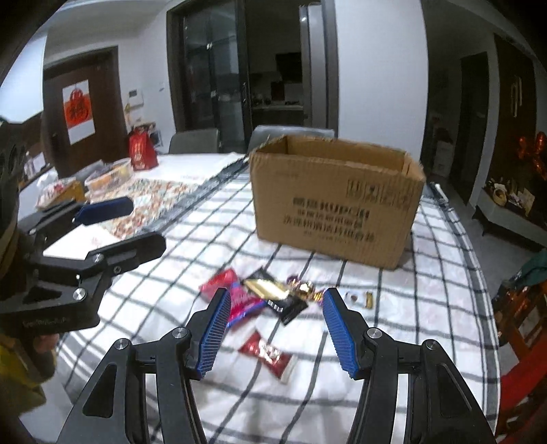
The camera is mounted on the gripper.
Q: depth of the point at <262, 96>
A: Approx. 330.4 cm
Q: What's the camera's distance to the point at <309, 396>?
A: Approx. 16.1 cm
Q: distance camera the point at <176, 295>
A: Approx. 27.1 cm
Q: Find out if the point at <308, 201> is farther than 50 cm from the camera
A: Nope
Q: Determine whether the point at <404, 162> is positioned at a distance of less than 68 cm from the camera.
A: Yep
